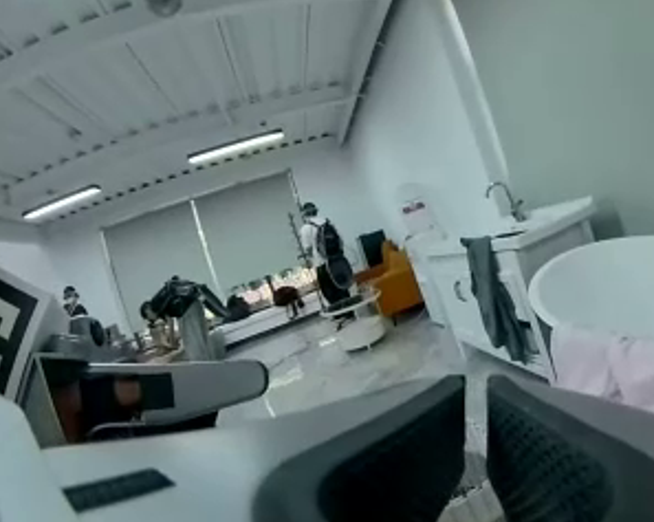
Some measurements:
Prompt: whats closer to the camera the spot at pixel (249, 415) or the cloth located at (648, 377)
Not visible? Then just say NOT_FOUND.
Response: the cloth located at (648, 377)

